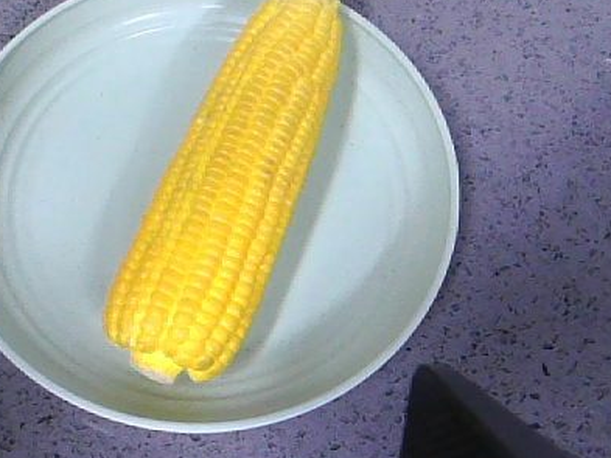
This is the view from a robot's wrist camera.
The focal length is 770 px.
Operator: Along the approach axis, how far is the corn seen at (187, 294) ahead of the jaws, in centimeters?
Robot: 12.6 cm
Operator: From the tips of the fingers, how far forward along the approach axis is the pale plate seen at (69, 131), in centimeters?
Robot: 21.4 cm
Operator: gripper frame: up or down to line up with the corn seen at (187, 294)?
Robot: down
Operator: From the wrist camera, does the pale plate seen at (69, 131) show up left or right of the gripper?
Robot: left
